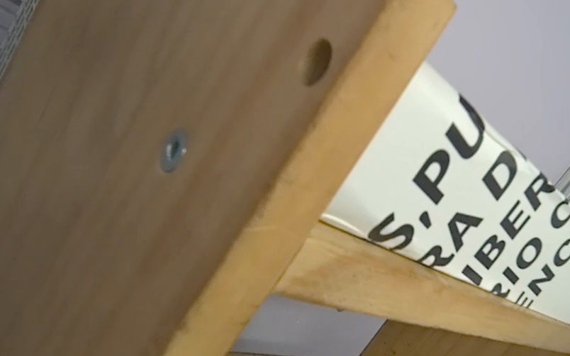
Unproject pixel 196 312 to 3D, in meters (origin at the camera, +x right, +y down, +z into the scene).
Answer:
(-0.016, 0.024, 0.095)

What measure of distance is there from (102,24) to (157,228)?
89mm

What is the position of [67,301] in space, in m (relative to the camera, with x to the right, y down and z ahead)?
(-0.053, 0.030, 0.136)

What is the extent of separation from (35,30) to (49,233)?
11.3cm

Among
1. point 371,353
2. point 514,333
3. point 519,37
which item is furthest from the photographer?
point 519,37

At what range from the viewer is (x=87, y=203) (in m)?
0.145

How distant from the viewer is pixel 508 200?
0.133m

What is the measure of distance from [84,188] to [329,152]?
3.42 inches

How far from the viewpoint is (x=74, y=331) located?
0.128m

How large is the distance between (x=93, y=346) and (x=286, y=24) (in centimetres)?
8.0

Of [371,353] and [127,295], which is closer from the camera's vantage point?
[127,295]

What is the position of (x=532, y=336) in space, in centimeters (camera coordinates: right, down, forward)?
(10.8, 6.5, 18.6)

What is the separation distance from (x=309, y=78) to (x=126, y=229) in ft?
0.195

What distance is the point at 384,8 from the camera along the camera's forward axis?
0.079 meters

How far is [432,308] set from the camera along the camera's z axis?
13.4 centimetres

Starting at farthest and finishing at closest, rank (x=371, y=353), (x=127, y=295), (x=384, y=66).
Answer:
(x=371, y=353), (x=127, y=295), (x=384, y=66)

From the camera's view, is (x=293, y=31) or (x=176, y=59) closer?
(x=293, y=31)

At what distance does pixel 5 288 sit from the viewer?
0.173 metres

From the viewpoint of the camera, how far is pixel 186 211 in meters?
0.106

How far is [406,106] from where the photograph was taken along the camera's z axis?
0.316 ft

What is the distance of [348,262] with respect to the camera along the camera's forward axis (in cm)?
10.7

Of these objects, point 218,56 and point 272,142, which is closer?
point 272,142
